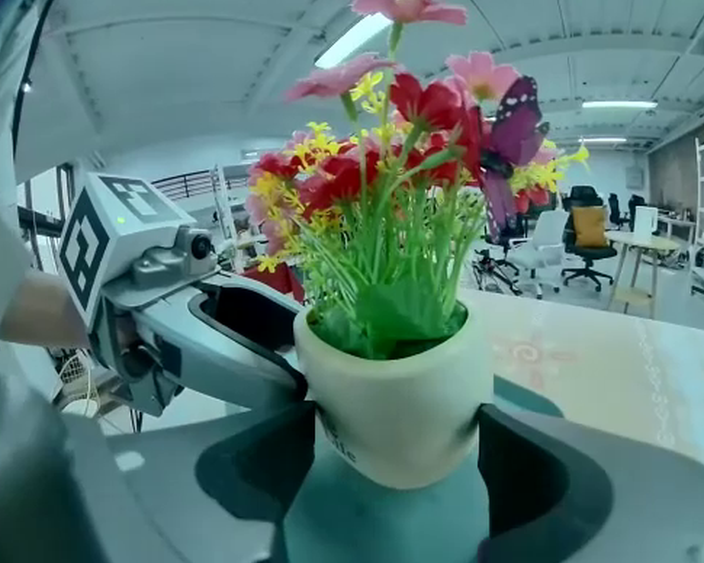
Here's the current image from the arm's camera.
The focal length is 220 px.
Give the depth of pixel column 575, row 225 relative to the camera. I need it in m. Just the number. 1.49
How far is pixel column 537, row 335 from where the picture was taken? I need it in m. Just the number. 0.21
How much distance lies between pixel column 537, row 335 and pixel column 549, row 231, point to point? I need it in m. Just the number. 2.12
